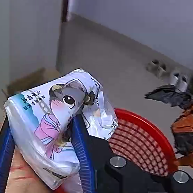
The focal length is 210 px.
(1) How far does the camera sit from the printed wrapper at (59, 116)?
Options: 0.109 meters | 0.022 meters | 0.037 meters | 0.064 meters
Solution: 0.109 meters
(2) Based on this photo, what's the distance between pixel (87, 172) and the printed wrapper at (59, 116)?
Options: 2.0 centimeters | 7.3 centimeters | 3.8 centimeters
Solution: 3.8 centimeters
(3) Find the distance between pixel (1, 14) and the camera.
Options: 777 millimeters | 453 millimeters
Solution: 777 millimeters
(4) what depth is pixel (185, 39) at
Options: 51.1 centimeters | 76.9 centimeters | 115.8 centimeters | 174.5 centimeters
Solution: 174.5 centimeters
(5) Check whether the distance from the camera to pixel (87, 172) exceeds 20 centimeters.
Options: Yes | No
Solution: No
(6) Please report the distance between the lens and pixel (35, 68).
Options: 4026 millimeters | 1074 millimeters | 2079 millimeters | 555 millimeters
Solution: 1074 millimeters
